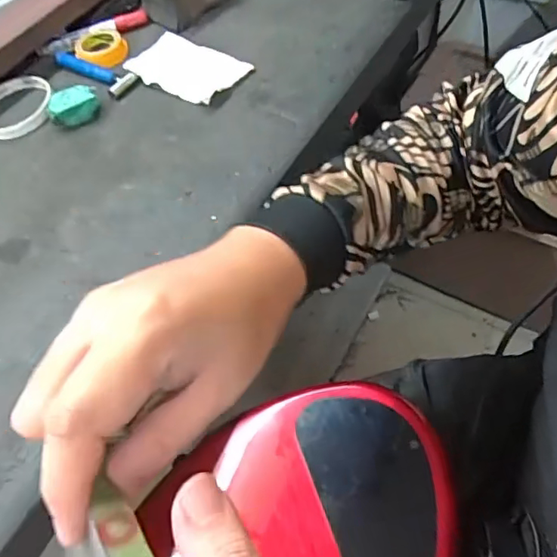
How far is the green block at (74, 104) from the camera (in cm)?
54.8
